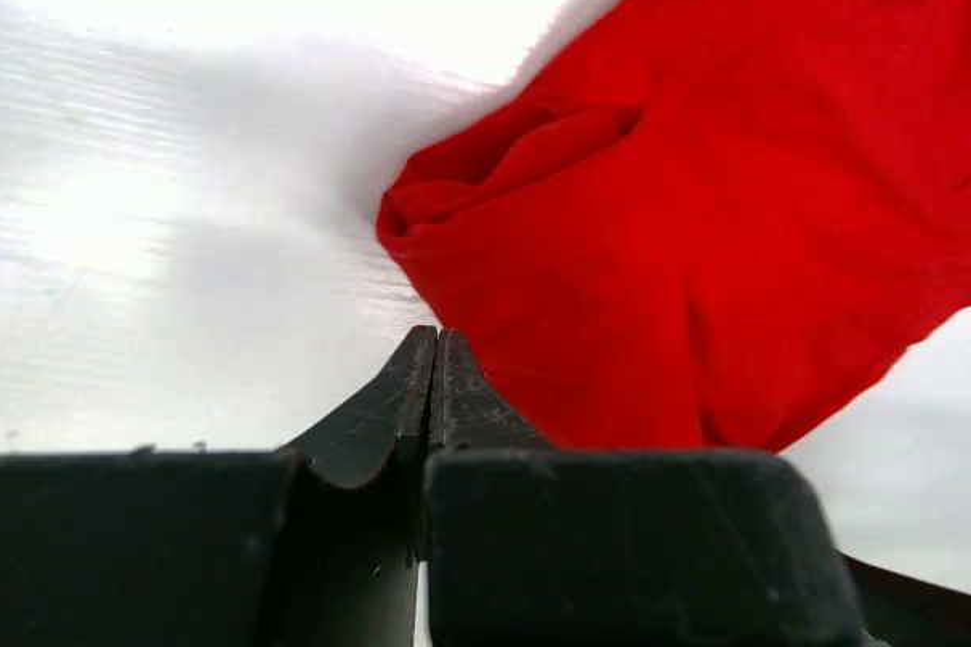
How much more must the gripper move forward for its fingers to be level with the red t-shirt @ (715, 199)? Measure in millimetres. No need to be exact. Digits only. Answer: 94
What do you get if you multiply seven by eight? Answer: Seven multiplied by eight is fifty-six.
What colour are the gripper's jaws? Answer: Black or very dark grey
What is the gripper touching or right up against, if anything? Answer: The edge of some fabric
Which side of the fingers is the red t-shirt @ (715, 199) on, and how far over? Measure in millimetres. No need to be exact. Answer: right: 105
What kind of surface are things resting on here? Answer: Things are resting on a white surface with a faint grain-like texture.
